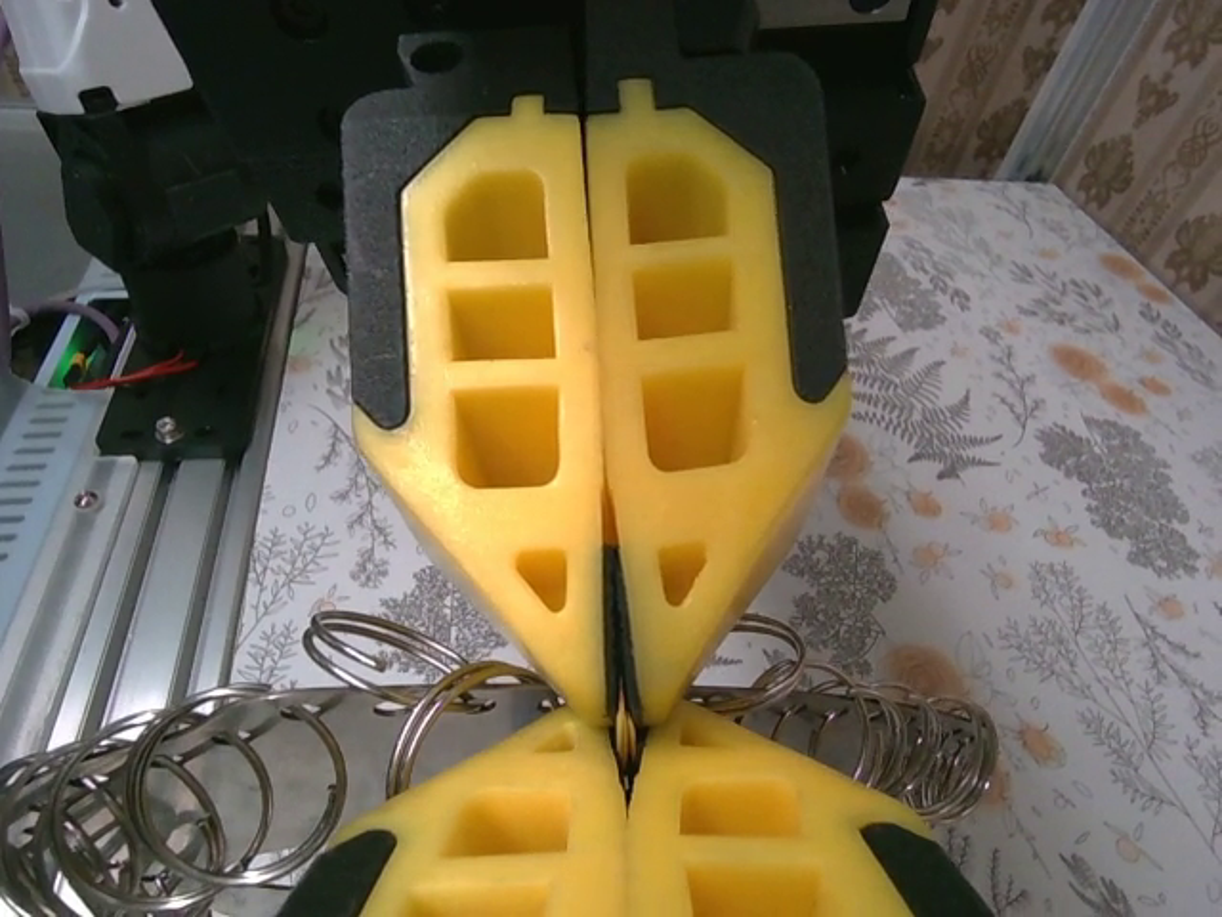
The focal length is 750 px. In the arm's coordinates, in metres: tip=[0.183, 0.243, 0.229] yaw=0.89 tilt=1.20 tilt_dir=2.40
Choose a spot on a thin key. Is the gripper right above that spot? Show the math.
Thin key: at (623, 723)
Where the gripper would land: (626, 742)
Error right in the image ≈ -0.002 m
Error up in the image ≈ -0.003 m
Image right, in the arm's axes = (cos(yaw), sin(yaw)) = (cos(0.89), sin(0.89)) = (0.629, 0.777)
Image up, in the arm's axes = (-sin(yaw), cos(yaw)) = (-0.777, 0.629)
Move = error right * image right + error up * image up = -0.002 * (0.629, 0.777) + (-0.003) * (-0.777, 0.629) = (0.001, -0.003) m
Goal = tip + move = (0.183, 0.243) + (0.001, -0.003) = (0.184, 0.240) m
Length of the move = sqrt(0.001^2 + (-0.003)^2) = 0.003 m
Lined up (within 0.02 m)? 0.003 < 0.02, so yes
